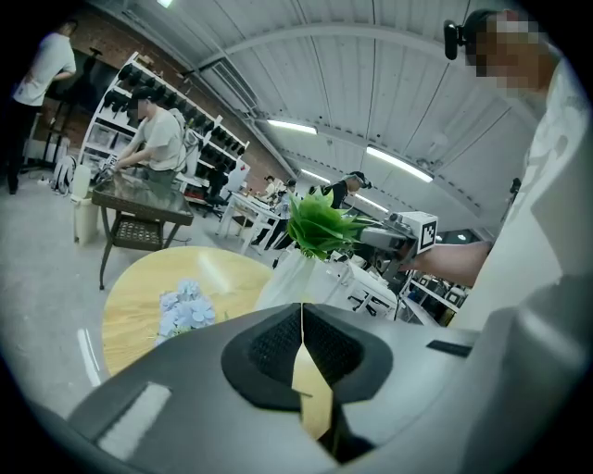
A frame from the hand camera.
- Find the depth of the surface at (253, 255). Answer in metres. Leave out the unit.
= 2.386
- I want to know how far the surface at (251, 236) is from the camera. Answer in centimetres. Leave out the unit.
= 201.8
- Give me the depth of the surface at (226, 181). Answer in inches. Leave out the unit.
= 121.9
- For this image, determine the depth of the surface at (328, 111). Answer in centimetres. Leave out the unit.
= 201.3
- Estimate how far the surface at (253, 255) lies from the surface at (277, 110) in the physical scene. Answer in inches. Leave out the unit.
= 129.1
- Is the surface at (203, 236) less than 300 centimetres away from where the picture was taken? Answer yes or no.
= yes
